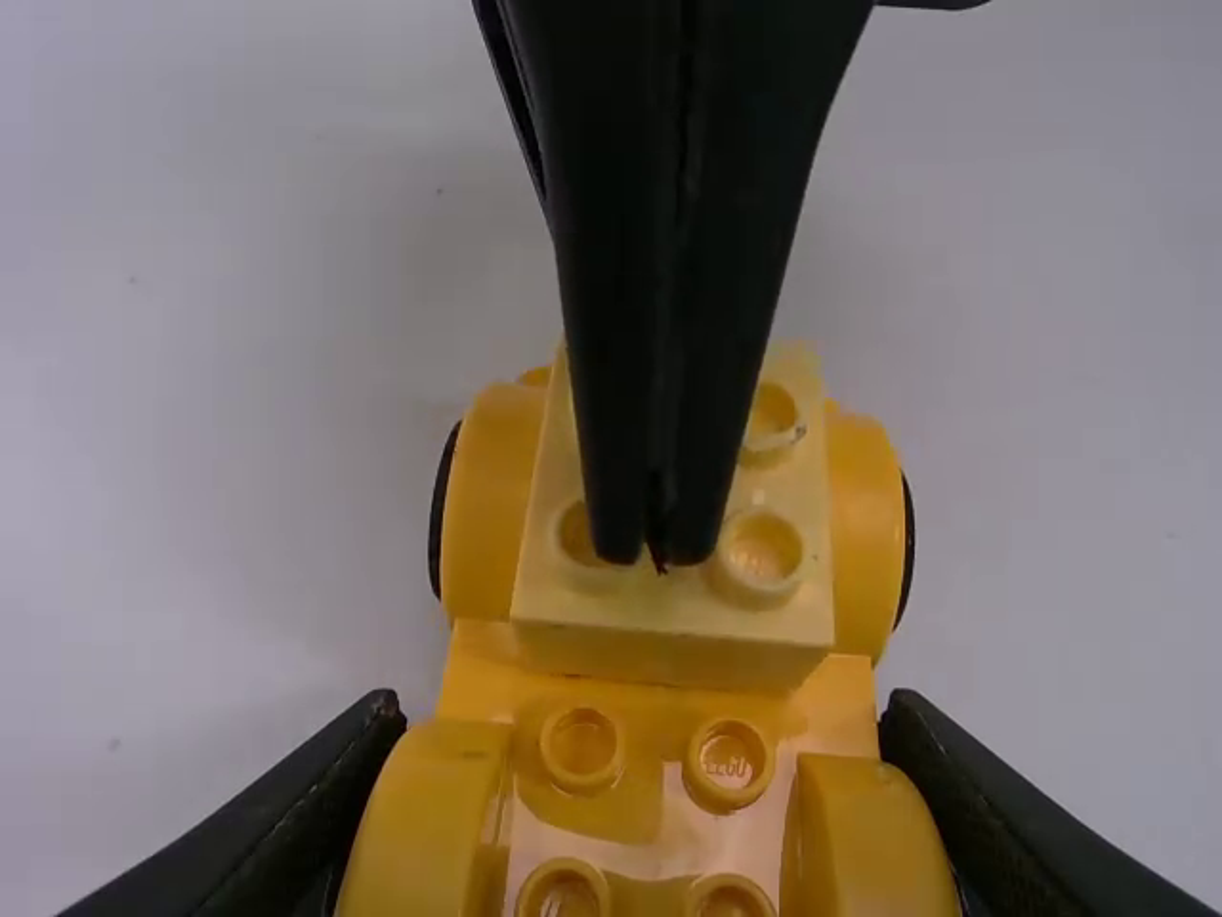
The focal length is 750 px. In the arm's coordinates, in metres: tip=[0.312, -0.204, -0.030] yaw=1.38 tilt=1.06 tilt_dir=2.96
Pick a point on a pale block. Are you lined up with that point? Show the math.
Pale block: pixel (673, 656)
Going straight down, the gripper lands at: (630, 735)
Error right in the picture ~ 0.005 m
Error up in the picture ~ 0.002 m
Picture right, in the arm's axes = (cos(yaw), sin(yaw)) = (cos(1.38), sin(1.38)) = (0.190, 0.982)
Picture up, in the arm's axes = (-sin(yaw), cos(yaw)) = (-0.982, 0.190)
Move = error right * picture right + error up * picture up = 0.005 * (0.190, 0.982) + 0.002 * (-0.982, 0.190) = (-0.001, 0.005) m
Target = tip + move = (0.312, -0.204) + (-0.001, 0.005) = (0.311, -0.199) m
Distance to move = sqrt((-0.001)**2 + 0.005**2) = 0.005 m
Lined up (within 0.02 m)? 0.005 < 0.02, so yes
